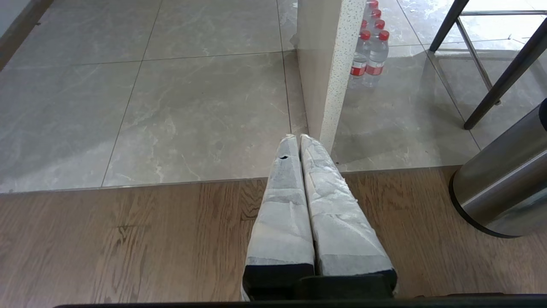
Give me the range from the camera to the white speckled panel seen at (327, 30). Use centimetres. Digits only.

56.5

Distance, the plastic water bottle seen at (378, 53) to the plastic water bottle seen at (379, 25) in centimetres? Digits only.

9.1

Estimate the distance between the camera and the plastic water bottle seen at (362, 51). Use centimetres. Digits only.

95.2

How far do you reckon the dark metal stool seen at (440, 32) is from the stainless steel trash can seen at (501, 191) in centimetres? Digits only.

74.6

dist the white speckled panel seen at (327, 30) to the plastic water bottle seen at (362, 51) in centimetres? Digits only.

44.7

